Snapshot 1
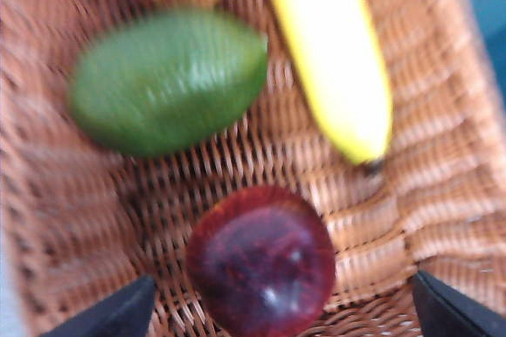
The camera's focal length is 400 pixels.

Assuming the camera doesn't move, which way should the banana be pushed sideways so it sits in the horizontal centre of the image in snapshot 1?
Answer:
Left
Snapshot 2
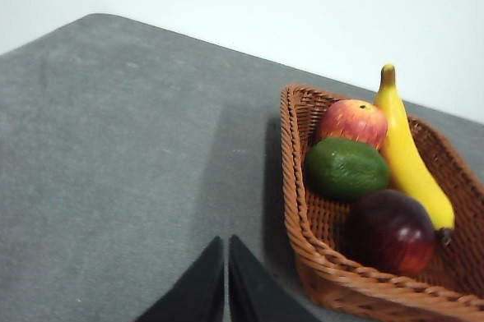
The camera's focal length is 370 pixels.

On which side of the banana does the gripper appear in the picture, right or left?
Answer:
Left
